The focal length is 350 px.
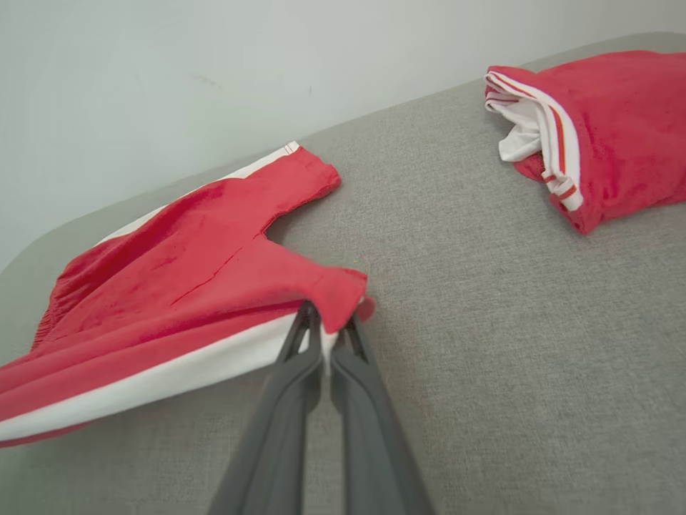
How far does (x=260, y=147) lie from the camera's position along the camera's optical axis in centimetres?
66.8

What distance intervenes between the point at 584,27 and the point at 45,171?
104.0 centimetres

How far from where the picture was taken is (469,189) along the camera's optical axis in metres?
0.271

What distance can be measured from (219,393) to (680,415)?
0.247 m

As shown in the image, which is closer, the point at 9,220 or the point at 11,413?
the point at 11,413

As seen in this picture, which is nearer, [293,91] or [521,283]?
[521,283]

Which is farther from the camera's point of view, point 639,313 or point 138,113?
point 138,113

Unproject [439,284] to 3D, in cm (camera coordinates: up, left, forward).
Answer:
(-1.7, -6.1, 22.6)

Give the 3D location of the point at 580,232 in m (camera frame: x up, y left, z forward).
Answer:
(0.015, -0.140, 0.210)

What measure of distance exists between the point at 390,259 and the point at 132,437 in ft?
0.727

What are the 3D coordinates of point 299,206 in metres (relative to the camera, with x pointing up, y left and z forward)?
(0.047, 0.041, 0.325)

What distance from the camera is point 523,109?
0.267 meters

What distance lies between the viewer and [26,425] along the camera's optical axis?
16.9 cm

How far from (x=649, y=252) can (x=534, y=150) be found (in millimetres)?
99

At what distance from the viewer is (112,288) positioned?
0.941ft

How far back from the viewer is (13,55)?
0.553m

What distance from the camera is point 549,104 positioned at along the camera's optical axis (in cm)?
24.2

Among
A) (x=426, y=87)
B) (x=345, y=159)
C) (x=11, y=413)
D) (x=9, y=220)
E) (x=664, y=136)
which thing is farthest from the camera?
(x=9, y=220)

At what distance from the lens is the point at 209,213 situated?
1.088 ft

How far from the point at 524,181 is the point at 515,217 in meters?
0.037

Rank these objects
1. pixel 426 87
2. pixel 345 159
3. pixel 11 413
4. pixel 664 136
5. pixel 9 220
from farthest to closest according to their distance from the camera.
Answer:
1. pixel 9 220
2. pixel 426 87
3. pixel 345 159
4. pixel 664 136
5. pixel 11 413

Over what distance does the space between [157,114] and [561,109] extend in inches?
25.34

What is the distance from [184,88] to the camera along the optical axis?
592 millimetres
